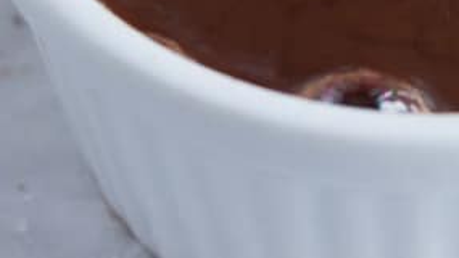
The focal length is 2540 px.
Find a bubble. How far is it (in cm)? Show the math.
Position in the image: (368, 92)
Edges: (305, 84), (430, 100)
Size in the image = √((430 - 305)² + (100 - 84)²) = 126 px
True size ≈ 1.1 cm
Distance from the camera = focal length × true size / size in the image = 2540 × 1.1 / 126 = 22.2 cm
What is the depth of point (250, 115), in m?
0.212
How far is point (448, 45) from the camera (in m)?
0.226
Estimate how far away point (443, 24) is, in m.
0.228
